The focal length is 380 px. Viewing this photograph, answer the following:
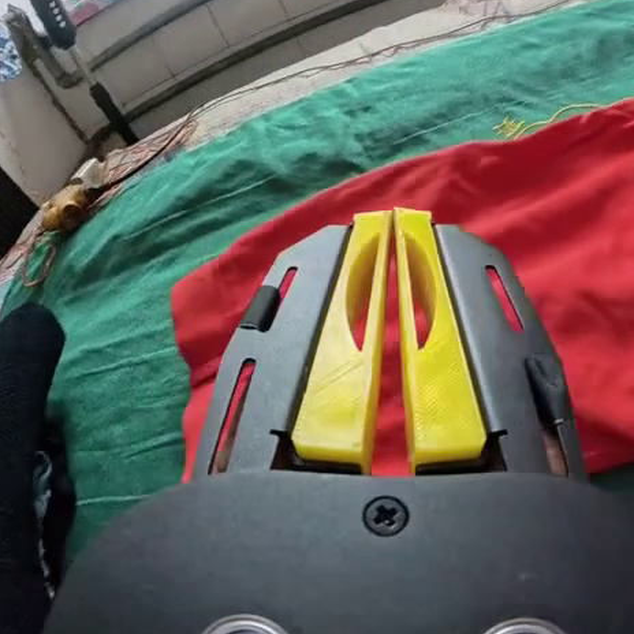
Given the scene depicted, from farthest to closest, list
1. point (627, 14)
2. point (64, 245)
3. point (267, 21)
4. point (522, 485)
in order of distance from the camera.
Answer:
1. point (267, 21)
2. point (64, 245)
3. point (627, 14)
4. point (522, 485)

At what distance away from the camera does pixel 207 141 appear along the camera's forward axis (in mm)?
590

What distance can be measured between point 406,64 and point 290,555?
0.54 metres

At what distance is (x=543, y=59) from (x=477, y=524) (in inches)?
19.93

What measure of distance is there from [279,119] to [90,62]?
112.9cm

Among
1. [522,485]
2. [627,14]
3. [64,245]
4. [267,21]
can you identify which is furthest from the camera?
[267,21]

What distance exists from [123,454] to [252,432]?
12.67 inches

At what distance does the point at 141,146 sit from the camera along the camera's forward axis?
0.66 m

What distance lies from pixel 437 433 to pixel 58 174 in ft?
4.74

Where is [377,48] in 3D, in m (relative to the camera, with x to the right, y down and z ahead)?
(0.087, -0.444, 0.529)

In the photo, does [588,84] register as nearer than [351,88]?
Yes

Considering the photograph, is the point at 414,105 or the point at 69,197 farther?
the point at 69,197

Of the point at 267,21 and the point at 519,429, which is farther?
the point at 267,21

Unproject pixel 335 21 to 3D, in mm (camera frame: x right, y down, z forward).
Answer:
(20, -968, 1024)

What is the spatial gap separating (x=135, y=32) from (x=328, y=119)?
1.09 metres

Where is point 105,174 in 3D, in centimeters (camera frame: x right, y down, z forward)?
(-38.9, -22.9, 61.3)

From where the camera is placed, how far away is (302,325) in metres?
0.09

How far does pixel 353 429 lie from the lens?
0.07 meters

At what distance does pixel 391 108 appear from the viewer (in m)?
0.40

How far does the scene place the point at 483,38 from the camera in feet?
1.30

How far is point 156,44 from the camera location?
104.3cm

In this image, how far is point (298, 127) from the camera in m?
0.46

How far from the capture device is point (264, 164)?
44.0 cm
